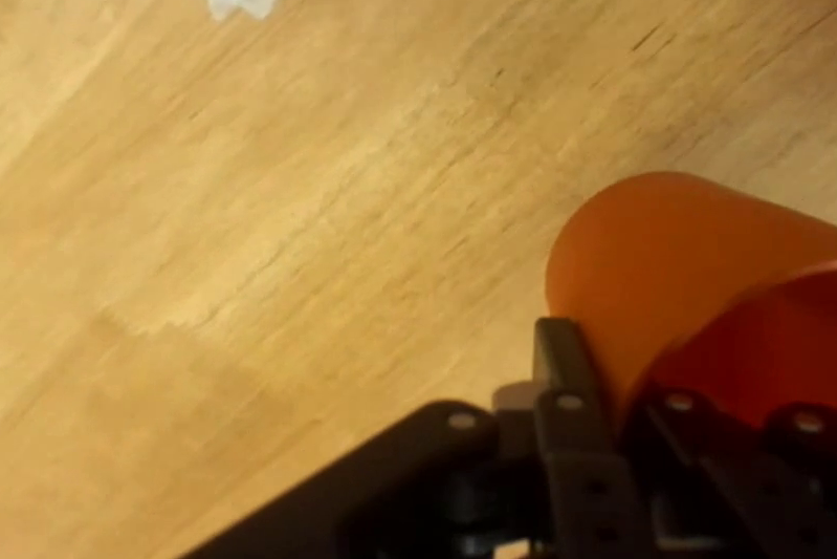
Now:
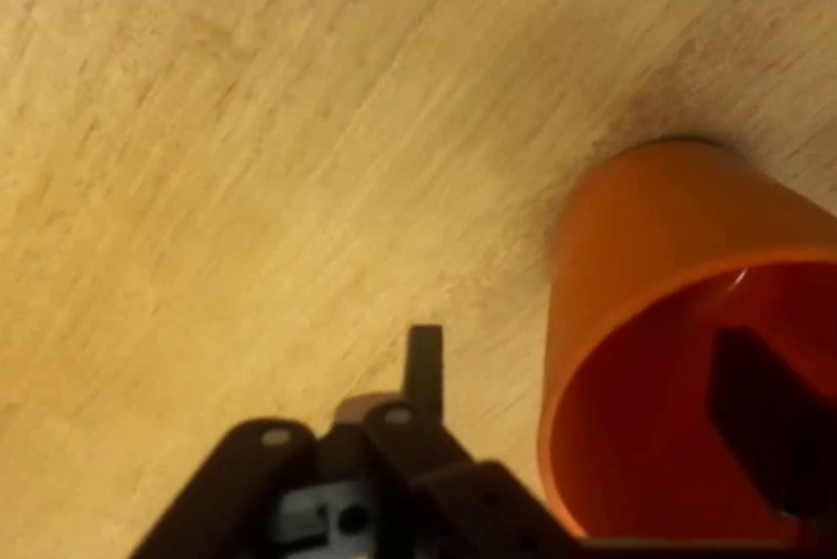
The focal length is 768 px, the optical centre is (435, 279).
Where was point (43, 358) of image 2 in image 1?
[355, 390]
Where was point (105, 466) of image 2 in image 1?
hidden
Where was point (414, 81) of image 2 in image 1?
hidden
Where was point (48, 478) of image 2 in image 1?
hidden
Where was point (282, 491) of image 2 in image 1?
on the gripper
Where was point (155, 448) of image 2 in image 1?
hidden
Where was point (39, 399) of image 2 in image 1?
[339, 418]
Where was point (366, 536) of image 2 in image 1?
on the gripper
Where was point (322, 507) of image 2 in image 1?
on the gripper
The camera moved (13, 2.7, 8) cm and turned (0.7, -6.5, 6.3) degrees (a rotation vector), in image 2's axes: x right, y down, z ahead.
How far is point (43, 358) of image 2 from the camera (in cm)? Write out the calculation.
In image 1: (355, 390)
Lens distortion: small
Corrected for the turn = (355, 390) rotated by (-0.7, 6.5, -6.3) degrees = (455, 402)
Parallax in x = 455 - 43 = 412 px
Pixels from centre = 455 - 435 = 20 px
Depth = (focal length * move right - pixels from centre * move ahead) / parallax = (768 * 13 - 20 * 8) / 412 = (9984 - 160) / 412 = 9824 / 412 = 23.8 cm
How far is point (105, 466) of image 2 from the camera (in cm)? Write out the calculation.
In image 1: hidden, so can't triangulate
Depth ~ 25.9 cm
